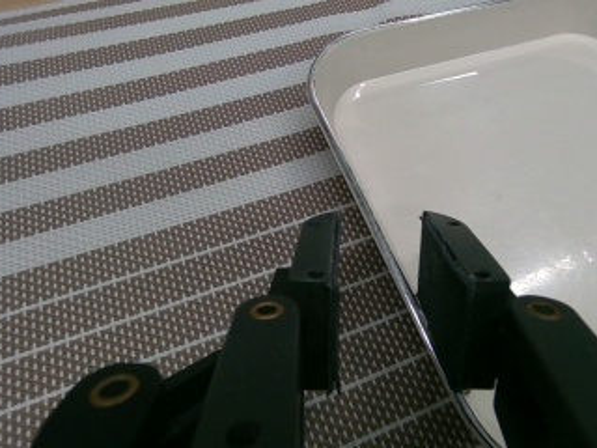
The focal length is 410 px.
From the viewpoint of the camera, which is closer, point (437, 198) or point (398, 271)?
point (398, 271)

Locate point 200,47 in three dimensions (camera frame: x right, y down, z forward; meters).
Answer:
(-0.039, -0.072, 0.169)

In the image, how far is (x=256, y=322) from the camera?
68 millimetres

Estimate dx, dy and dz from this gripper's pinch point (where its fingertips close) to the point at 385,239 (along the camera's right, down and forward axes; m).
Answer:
(-0.001, -0.004, -0.023)

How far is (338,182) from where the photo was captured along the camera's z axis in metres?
0.134

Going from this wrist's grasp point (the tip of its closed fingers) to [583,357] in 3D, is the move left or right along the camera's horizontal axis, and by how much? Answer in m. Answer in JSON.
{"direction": "right", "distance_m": 0.019}

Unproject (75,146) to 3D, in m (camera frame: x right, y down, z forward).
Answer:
(-0.076, -0.027, 0.146)

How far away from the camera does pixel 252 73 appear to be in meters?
0.161

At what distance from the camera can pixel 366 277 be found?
118 millimetres

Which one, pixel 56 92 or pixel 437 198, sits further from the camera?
pixel 56 92

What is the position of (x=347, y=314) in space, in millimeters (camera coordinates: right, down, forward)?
(14, 25, 113)

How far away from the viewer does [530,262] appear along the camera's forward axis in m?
0.116

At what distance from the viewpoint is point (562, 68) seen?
0.510ft

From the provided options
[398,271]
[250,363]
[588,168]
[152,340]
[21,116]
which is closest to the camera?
[250,363]

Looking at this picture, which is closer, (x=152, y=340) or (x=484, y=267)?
(x=484, y=267)

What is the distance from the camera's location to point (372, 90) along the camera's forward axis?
151 millimetres

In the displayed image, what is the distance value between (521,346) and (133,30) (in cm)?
18.4

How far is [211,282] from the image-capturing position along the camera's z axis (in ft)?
0.391

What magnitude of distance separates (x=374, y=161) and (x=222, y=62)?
0.248 ft

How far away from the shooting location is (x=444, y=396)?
10.1 cm

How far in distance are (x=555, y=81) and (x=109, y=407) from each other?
0.591 feet

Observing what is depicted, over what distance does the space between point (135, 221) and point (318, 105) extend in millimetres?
67

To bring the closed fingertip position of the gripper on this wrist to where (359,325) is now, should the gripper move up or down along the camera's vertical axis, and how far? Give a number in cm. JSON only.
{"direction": "down", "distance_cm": 2.1}

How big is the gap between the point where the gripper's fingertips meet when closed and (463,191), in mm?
42

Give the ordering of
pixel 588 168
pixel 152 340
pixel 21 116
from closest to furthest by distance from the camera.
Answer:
pixel 152 340, pixel 588 168, pixel 21 116

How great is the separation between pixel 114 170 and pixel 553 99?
0.163 meters

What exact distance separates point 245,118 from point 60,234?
0.070 m
